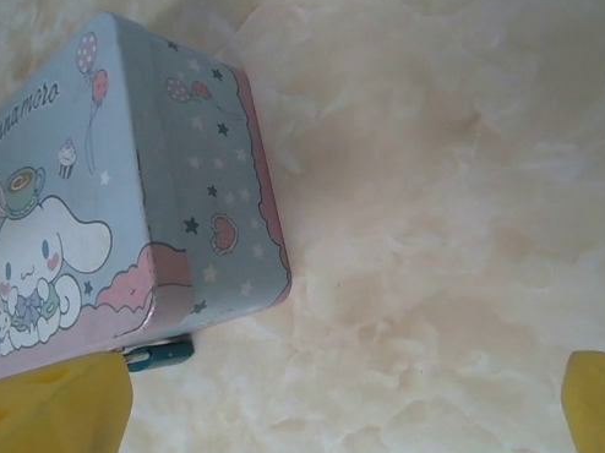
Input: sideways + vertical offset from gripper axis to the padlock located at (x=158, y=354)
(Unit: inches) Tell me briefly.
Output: Move 3.6 in to the left and 4.1 in down.
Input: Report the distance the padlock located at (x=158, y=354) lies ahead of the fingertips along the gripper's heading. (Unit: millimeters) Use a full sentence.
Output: For the fingertips to be even with the padlock located at (x=158, y=354), the arm must advance 112 mm.
